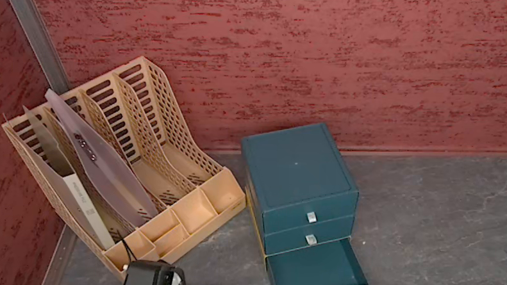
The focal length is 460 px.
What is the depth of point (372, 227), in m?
1.090
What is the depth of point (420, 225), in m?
1.095
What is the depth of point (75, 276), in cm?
101.0
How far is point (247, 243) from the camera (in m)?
1.060
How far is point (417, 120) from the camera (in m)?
1.192
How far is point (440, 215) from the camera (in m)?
1.117
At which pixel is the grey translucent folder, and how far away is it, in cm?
(134, 202), 113.2 cm
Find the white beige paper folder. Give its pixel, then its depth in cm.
(88, 204), 83.1 cm
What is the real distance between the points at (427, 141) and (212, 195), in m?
0.602
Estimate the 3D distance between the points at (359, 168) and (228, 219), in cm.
37.7
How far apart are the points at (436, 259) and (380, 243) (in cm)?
12.9
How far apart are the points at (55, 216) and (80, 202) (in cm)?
34.0
